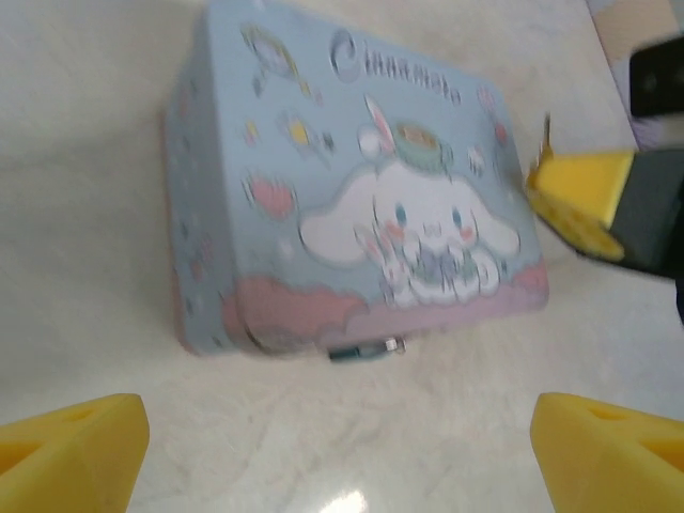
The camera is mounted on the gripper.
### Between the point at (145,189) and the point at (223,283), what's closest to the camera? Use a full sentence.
Weighing the point at (145,189) against the point at (223,283) for camera distance, the nearer is the point at (223,283).

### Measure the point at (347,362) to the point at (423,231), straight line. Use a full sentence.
The distance separating the point at (347,362) and the point at (423,231) is roughly 91 mm.

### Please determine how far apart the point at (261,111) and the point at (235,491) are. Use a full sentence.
distance from the point at (261,111) to the point at (235,491) is roughly 155 mm

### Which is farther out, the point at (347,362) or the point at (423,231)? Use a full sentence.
Seen from the camera, of the point at (347,362) and the point at (423,231) the further one is the point at (347,362).

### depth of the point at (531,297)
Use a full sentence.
The scene depth at the point at (531,297) is 208 mm.

